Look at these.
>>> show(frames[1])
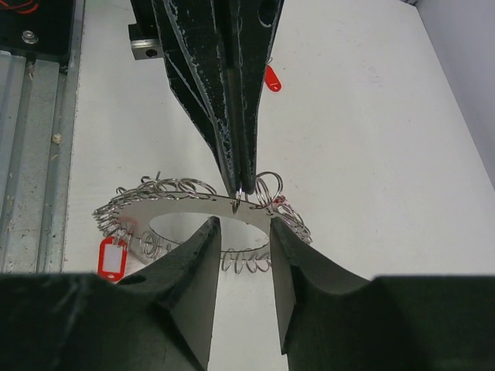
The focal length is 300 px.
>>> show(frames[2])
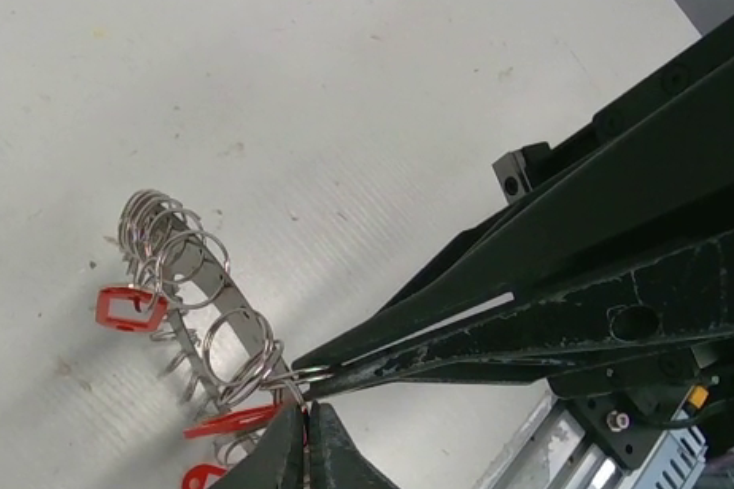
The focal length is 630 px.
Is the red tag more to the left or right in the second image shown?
left
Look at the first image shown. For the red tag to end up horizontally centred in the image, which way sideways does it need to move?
right
